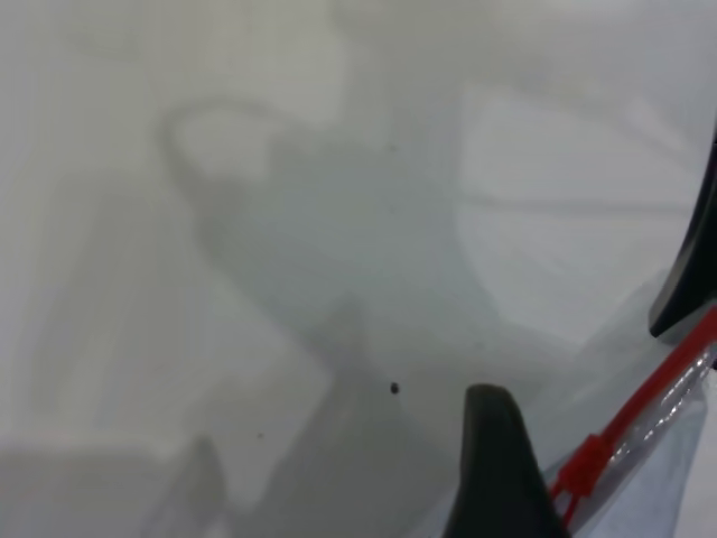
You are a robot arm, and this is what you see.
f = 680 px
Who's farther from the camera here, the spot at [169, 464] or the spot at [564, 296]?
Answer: The spot at [564, 296]
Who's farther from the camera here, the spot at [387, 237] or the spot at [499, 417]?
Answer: The spot at [387, 237]
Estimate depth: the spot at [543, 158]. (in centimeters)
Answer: 37.7 cm
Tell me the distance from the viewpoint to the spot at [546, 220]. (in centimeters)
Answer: 36.3 cm
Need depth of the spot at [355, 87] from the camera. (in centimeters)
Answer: 34.2 cm
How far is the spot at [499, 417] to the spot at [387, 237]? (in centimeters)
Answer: 21.6 cm
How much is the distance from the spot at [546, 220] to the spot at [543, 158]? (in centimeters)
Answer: 3.7 cm
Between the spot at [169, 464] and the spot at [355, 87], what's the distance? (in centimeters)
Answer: 19.8 cm
